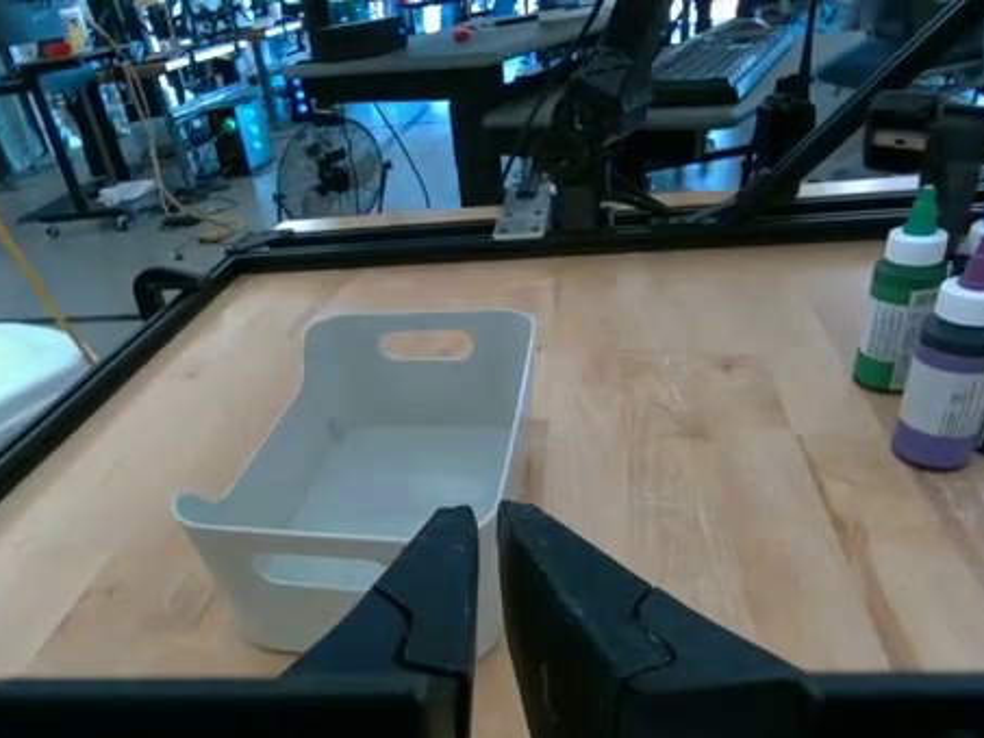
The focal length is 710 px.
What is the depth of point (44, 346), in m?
1.335
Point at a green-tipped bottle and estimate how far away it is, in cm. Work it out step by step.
Location: (909, 274)
Opposite edges: (866, 387), (935, 205)
Size in the image = √((935 - 866)² + (387 - 205)²) = 195 px
Physical size ≈ 11.4 cm
Depth = focal length × physical size / size in the image = 710 × 11.4 / 195 = 41.5 cm
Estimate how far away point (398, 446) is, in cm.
46.1
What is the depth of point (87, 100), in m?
3.963
